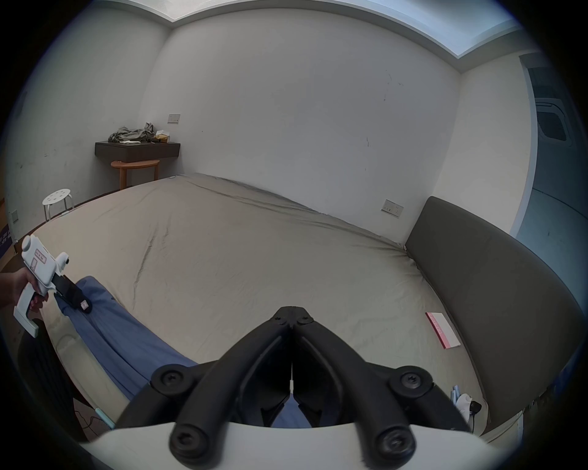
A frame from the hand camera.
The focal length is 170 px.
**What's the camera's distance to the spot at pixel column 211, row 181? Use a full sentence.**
From the lens, the spot at pixel column 211, row 181 is about 1.250m away.

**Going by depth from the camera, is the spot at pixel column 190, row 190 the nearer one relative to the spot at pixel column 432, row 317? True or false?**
False

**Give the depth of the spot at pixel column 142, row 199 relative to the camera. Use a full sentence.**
From the viewpoint of this photo, the spot at pixel column 142, row 199 is 0.695m away.

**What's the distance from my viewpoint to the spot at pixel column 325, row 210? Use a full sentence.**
Relative to the camera, the spot at pixel column 325, row 210 sits at a depth of 1.362m.

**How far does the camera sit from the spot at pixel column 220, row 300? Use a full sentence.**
The spot at pixel column 220, row 300 is at a depth of 0.413m.

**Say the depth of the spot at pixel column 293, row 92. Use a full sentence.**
From where the picture was taken, the spot at pixel column 293, row 92 is about 1.025m away.

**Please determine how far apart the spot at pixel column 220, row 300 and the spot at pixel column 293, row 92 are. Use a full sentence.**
The direct distance between the spot at pixel column 220, row 300 and the spot at pixel column 293, row 92 works out to 1.404m.

